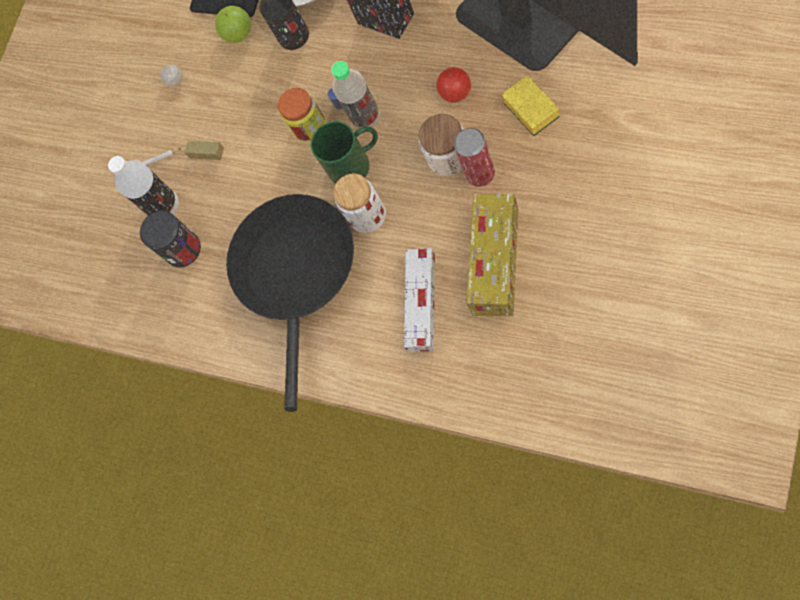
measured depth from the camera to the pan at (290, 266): 1.84 m
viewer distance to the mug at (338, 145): 1.87 m
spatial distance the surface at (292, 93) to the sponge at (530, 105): 0.43 m
